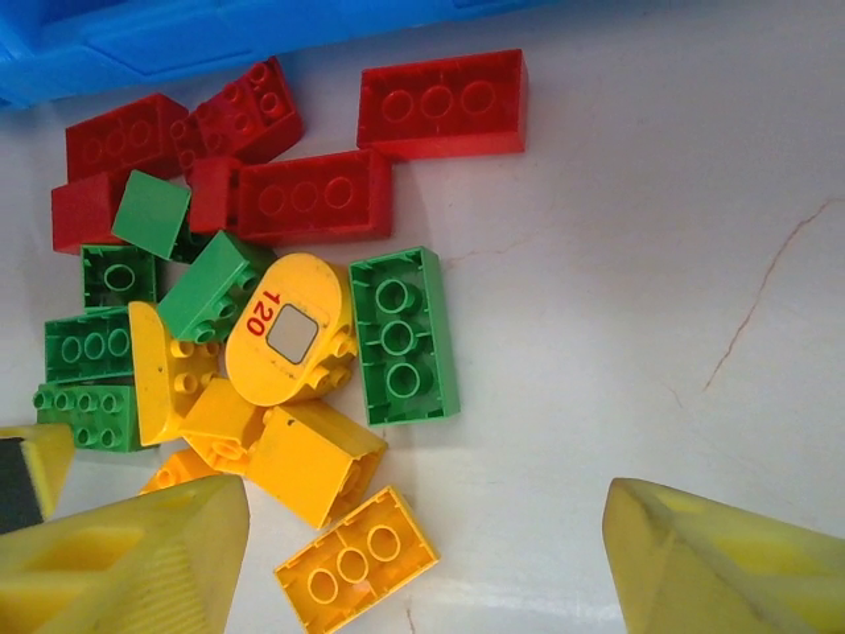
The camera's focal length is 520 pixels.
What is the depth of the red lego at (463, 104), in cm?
20.4
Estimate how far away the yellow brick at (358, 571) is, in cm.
18.8
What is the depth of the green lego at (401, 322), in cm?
19.6
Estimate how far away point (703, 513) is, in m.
0.077
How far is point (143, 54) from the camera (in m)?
0.227
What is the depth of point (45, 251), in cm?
29.8
